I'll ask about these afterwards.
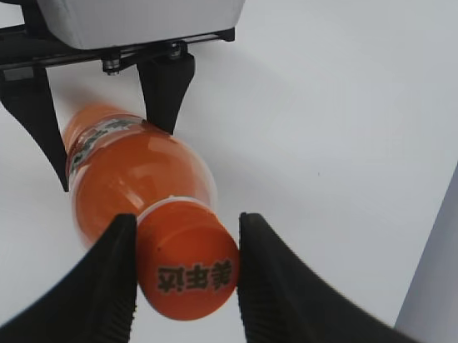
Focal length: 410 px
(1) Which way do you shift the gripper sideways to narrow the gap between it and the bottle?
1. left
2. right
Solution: 1. left
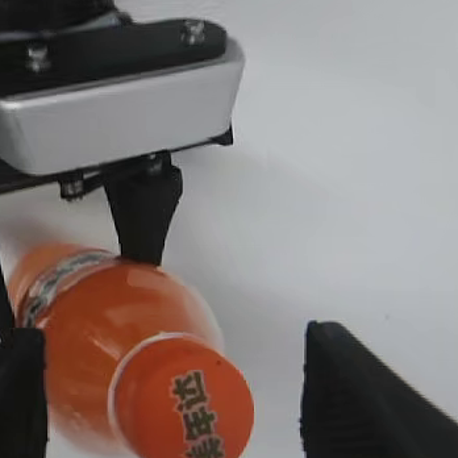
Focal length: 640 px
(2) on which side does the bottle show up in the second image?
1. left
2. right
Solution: 1. left
